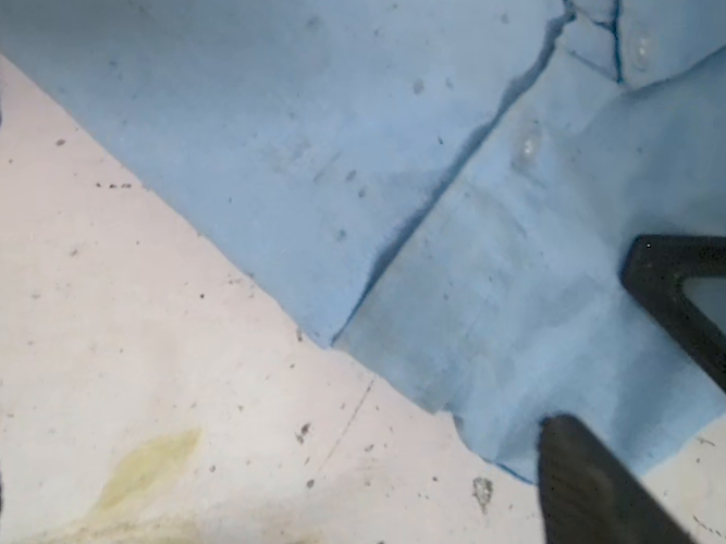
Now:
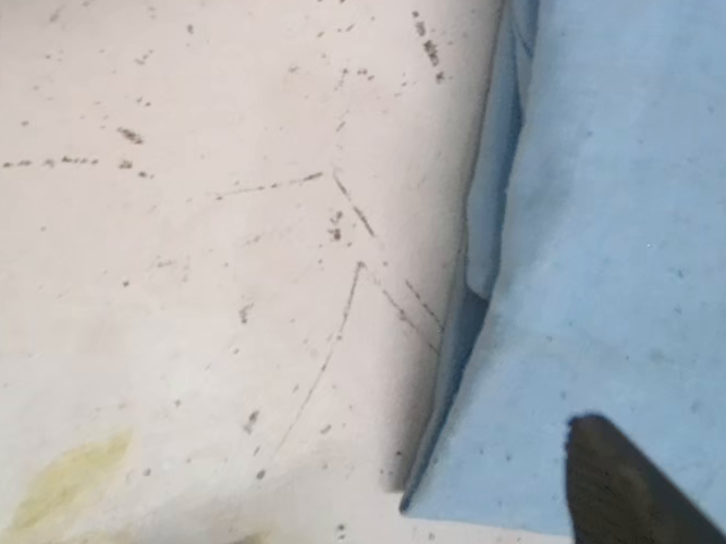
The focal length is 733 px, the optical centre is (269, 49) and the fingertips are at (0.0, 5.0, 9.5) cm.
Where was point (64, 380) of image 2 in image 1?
[148, 376]
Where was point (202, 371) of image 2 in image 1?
[263, 381]
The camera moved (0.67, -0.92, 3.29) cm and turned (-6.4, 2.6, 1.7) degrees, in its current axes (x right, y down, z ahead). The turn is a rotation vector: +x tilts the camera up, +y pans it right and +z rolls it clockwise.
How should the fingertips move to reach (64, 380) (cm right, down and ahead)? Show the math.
Same point in image 1: (148, 376)
Lens distortion: small
With the camera's turn undone = (148, 376) rotated by (6.4, -2.6, -1.7) degrees = (128, 288)
Shift in y = 288 - 380 = -92 px
Pixels from centre = 288 - 49 = 239 px
Depth = (focal length * move down - pixels from centre * move ahead) / shift = (733 * (-0.92) - 239 * 3.29) / (-92) = (-674.36 - 786.31) / (-92) = -1460.67 / (-92) = 15.9 cm
Right of the camera ~ -4.4 cm
Down from the camera ~ 6.7 cm
Offset = (right, down, depth) - fingertips = (-4.4, 6.7, 15.9) - (0.0, 5.0, 9.5) = (-4.4, 1.7, 6.4) cm
Between the fingers? no
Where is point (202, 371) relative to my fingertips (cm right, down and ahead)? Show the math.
Same point in image 1: (263, 381)
Lens distortion: small
With the camera's turn undone = (263, 381) rotated by (6.4, -2.6, -1.7) degrees = (239, 288)
Shift in y = 288 - 371 = -83 px
Pixels from centre = 288 - 49 = 239 px
Depth = (focal length * move down - pixels from centre * move ahead) / shift = (733 * (-0.92) - 239 * 3.29) / (-83) = (-674.36 - 786.31) / (-83) = -1460.67 / (-83) = 17.6 cm
Right of the camera ~ -1.6 cm
Down from the camera ~ 7.2 cm
Offset = (right, down, depth) - fingertips = (-1.6, 7.2, 17.6) - (0.0, 5.0, 9.5) = (-1.6, 2.2, 8.1) cm
Between the fingers? no
